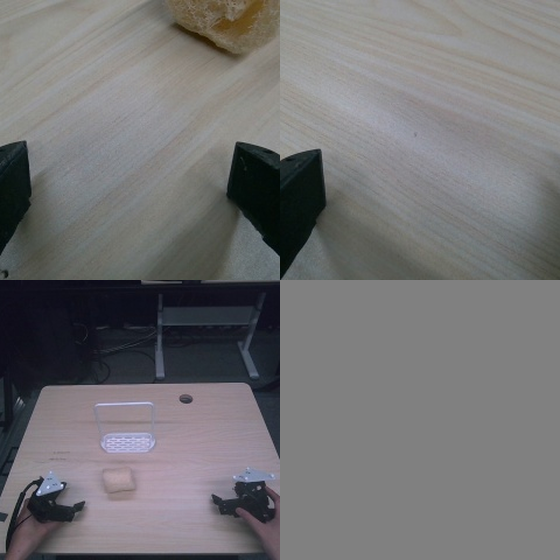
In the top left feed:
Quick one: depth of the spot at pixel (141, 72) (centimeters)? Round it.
13
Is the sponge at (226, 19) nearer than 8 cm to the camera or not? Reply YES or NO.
NO
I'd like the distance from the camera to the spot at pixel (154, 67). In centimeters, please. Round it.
14
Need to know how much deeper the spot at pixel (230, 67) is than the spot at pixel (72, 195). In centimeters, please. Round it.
4
